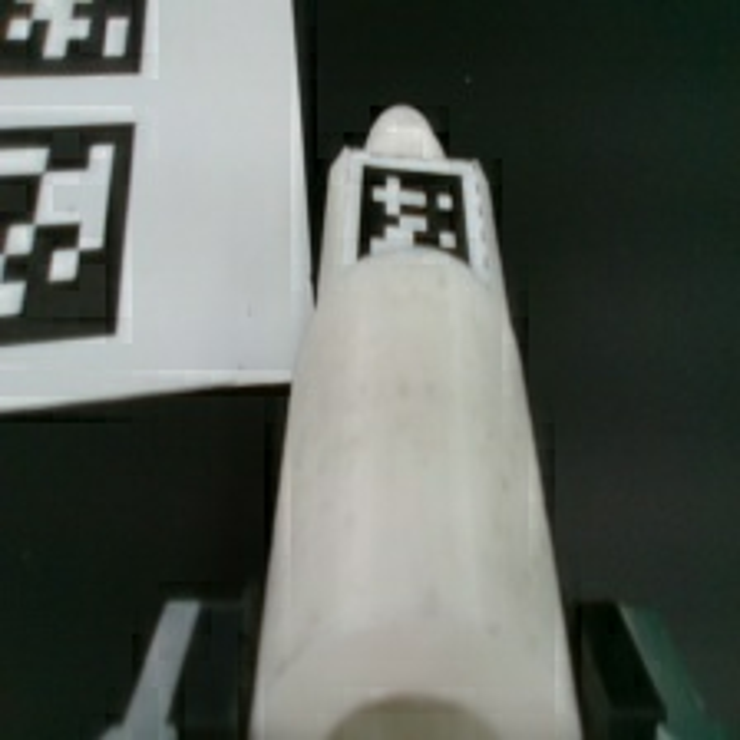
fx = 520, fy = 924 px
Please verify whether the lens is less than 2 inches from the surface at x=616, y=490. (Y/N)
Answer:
N
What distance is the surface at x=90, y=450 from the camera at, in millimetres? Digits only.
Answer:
123
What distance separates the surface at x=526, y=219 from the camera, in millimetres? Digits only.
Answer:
167
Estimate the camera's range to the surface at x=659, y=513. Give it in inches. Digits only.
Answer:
5.2
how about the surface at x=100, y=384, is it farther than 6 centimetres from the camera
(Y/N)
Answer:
Y
